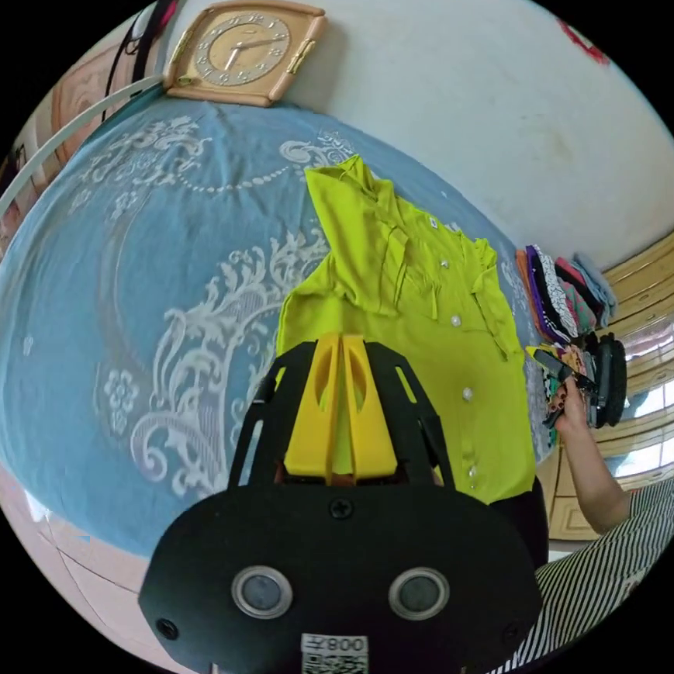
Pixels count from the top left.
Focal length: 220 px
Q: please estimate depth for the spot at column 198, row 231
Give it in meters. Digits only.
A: 0.322
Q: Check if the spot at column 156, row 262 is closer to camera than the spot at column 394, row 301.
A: yes
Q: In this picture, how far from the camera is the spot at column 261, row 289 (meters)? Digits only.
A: 0.341
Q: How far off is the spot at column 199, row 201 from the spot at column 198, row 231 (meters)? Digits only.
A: 0.087
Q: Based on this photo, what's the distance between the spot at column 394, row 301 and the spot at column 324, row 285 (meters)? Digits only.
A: 0.165
